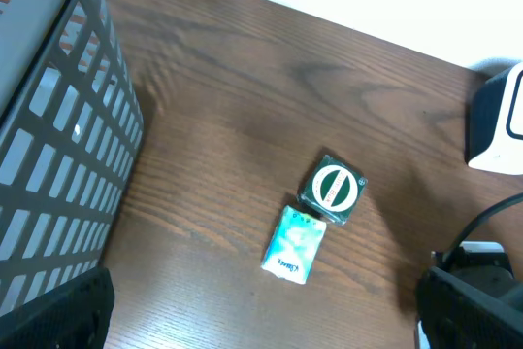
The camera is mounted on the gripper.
1. Where's the basket seen at (x=48, y=119) relative to the claw, left or right?
Easy: left.
2. Side offset from my fingertips to the white barcode scanner seen at (x=517, y=123)? No need to be exact.
Looks like 12 inches to the right.
3. remaining fingertip advance to the basket seen at (x=48, y=119)? No need to be exact.
4 inches in the pointing direction.
4. How much does the wrist need to advance for the fingertips to be even with the white barcode scanner seen at (x=517, y=123)? No need to be exact.
11 inches forward.
